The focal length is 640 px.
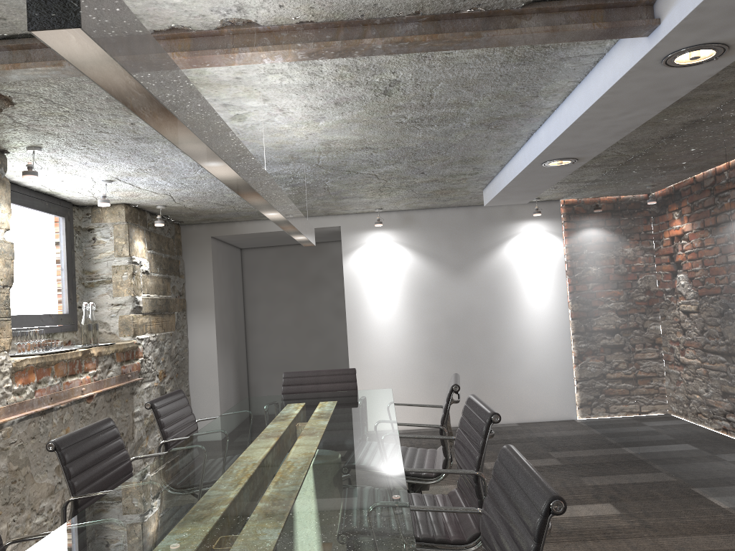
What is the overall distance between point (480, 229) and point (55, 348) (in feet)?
13.0

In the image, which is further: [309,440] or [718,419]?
[718,419]

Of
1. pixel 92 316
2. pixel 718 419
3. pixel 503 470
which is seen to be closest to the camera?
pixel 503 470

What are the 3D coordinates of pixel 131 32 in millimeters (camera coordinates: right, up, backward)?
(-387, 398, -1044)

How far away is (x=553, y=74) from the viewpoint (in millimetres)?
2679

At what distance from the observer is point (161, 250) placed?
18.6 feet

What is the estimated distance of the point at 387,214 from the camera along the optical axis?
20.7ft

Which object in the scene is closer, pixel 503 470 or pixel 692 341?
pixel 503 470

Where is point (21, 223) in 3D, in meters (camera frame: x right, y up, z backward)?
(-2.26, 0.34, -4.16)

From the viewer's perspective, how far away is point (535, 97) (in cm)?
298

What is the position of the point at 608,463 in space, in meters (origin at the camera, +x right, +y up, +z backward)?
(1.71, -1.34, -4.53)

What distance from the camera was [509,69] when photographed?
258 centimetres

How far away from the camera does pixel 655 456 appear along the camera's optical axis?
14.5ft

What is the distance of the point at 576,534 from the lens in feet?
10.6

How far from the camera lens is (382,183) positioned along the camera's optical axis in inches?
190

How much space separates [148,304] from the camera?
5.24 m

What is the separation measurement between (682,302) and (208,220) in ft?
13.8

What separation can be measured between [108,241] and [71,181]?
0.93m

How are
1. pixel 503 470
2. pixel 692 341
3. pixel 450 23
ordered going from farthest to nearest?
pixel 692 341 > pixel 450 23 > pixel 503 470

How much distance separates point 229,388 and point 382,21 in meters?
5.25

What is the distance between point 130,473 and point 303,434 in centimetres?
73

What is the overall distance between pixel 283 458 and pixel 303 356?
538cm

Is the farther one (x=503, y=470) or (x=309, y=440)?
(x=309, y=440)
